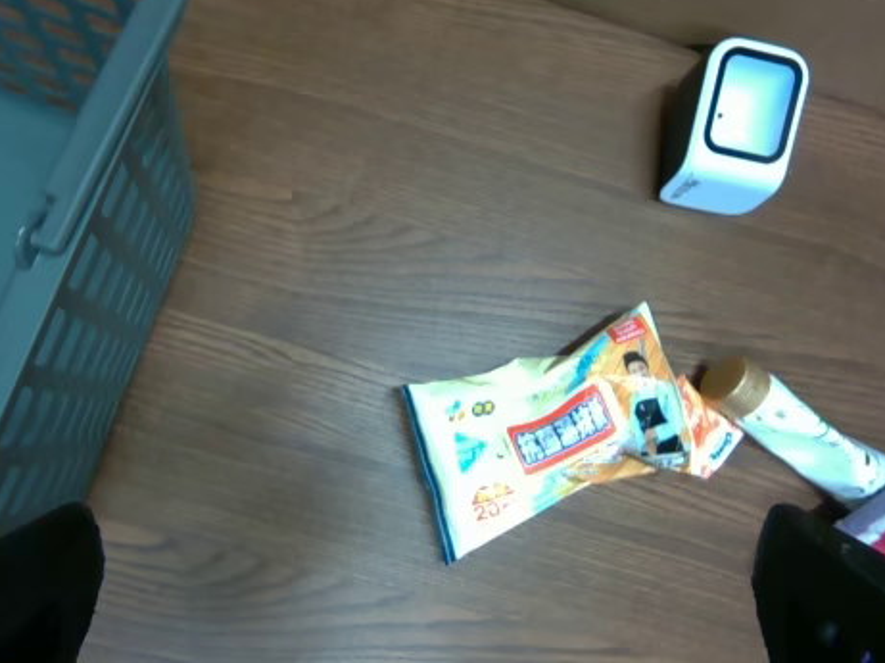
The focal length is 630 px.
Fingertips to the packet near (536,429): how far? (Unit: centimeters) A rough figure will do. The gap is 39 centimeters.
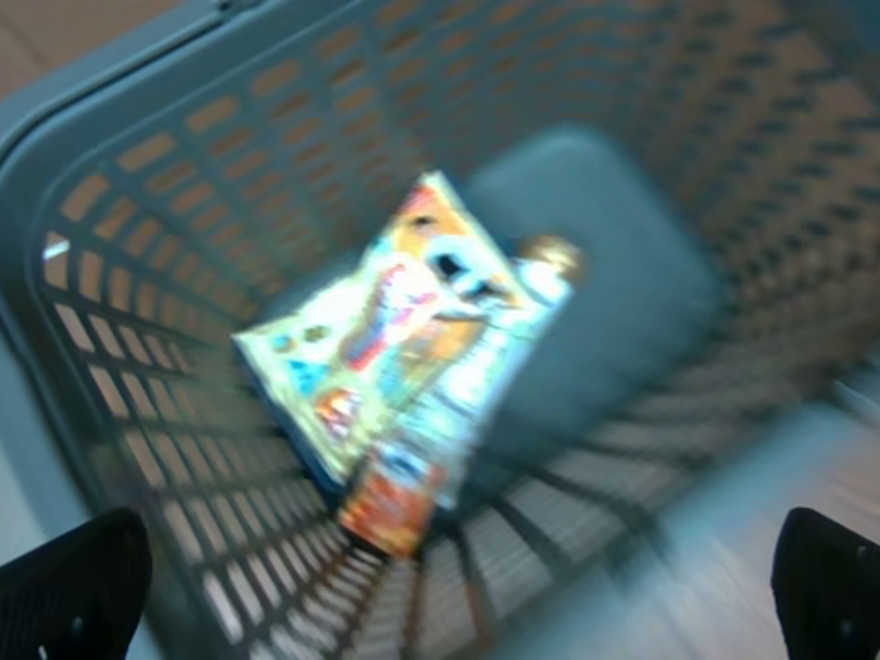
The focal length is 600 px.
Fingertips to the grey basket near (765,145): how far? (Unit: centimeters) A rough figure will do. The gap is 37 centimeters.
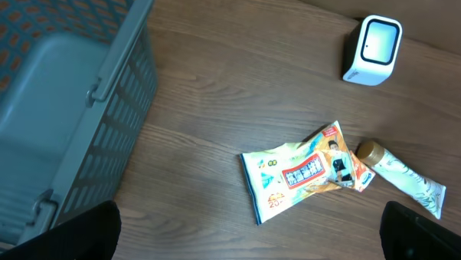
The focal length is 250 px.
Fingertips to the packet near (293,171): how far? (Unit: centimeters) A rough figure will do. The gap is 39 centimeters.
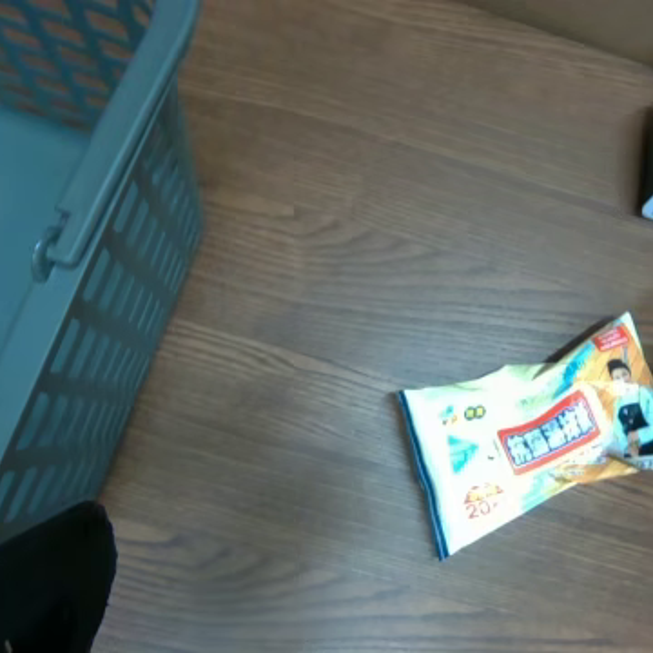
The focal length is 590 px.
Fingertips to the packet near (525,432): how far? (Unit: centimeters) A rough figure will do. The gap is 39 centimeters.
